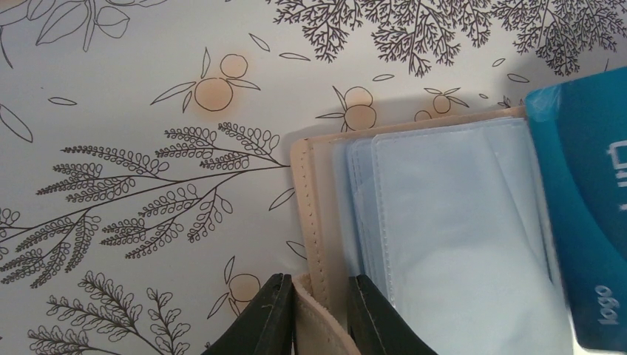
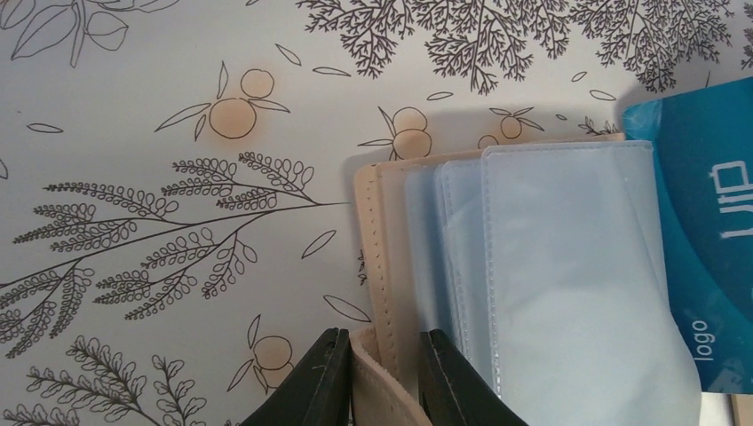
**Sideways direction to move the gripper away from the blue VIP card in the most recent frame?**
left

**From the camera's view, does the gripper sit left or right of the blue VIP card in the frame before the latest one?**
left

